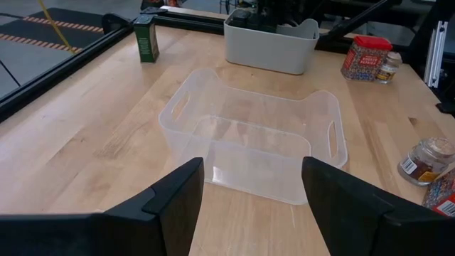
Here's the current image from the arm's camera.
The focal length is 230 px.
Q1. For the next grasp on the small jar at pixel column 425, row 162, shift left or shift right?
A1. Right

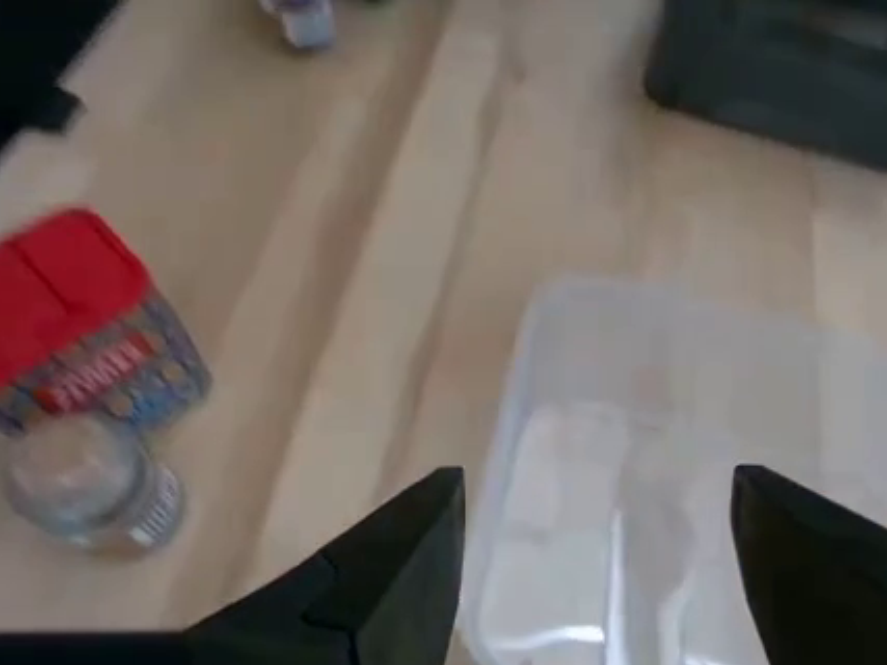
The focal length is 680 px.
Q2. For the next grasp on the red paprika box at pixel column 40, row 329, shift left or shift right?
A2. Left

